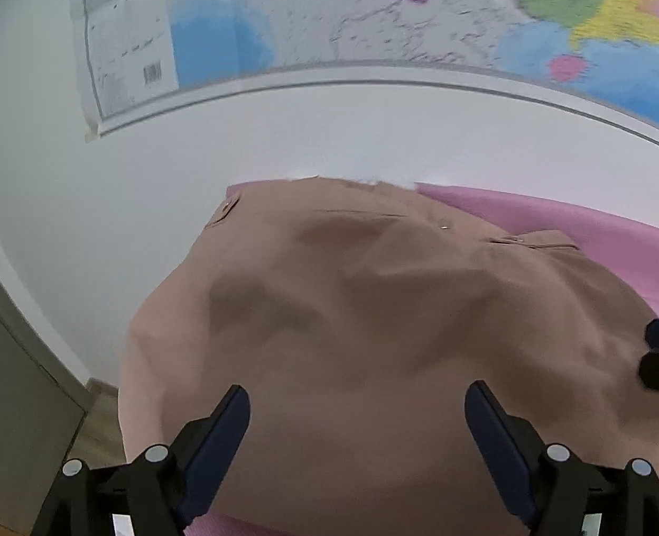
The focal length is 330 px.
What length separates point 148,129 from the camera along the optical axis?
305 millimetres

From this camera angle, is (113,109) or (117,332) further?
(117,332)

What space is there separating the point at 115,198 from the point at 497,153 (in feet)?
1.48

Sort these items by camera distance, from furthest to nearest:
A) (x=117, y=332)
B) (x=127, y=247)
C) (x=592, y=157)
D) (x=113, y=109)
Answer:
(x=117, y=332)
(x=127, y=247)
(x=113, y=109)
(x=592, y=157)

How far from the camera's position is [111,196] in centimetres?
36.7

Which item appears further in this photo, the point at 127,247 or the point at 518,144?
the point at 127,247

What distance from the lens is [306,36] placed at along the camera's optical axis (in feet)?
0.76

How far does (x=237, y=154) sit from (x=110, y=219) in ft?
0.79

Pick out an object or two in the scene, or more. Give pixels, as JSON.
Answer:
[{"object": "pink bedspread", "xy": [637, 246]}, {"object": "large coloured map", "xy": [408, 7]}]

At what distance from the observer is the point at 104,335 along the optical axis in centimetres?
57.8

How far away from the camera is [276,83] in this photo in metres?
0.26

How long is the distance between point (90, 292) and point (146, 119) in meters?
0.39

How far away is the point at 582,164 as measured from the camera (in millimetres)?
227

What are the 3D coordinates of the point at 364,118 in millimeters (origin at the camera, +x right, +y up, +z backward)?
(28, 131, -263)

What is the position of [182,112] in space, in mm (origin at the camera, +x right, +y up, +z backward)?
(-154, 163, -288)

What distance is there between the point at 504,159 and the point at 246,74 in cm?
24.6

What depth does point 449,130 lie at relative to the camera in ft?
0.83

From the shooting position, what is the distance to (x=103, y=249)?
431 millimetres
